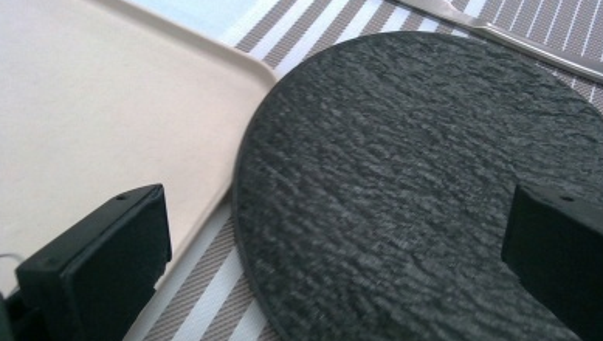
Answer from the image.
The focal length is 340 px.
Question: Estimate the camera's range to the tray at x=76, y=112. Measure in cm.
Answer: 20.7 centimetres

Question: Which is further off, point x=93, y=304 or point x=296, y=70?
Answer: point x=296, y=70

Question: Is the slate plate at x=410, y=182 located more distant from the camera compared to the knife at x=530, y=47?
Answer: no

Question: What is the direct line distance between the tray at x=76, y=112 and the knife at x=530, y=47 in cm?
Answer: 30.4 centimetres

Question: Could you tell me how far apart the slate plate at x=410, y=182 and the striped placemat at x=206, y=298 really are in cm?
Answer: 11.8 centimetres

Question: i need the depth for point x=36, y=239
Measure in cm.
Answer: 17.2 centimetres

Question: How much is the distance from point x=276, y=146 to point x=602, y=199 in cm?
Answer: 16.8 centimetres

Question: Check the photo: how much farther is point x=383, y=95 than the striped placemat at x=206, y=298 in cm?
Answer: 3.8 centimetres

